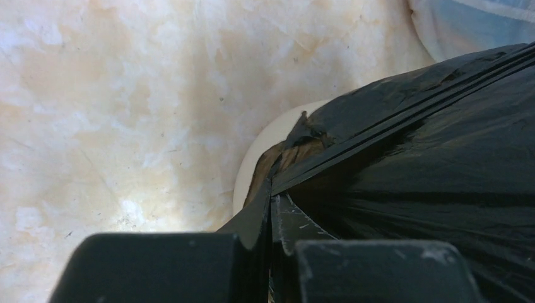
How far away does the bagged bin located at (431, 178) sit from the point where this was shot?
Estimated at 130mm.
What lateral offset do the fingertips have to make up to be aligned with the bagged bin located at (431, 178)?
Estimate: 77mm to the right.
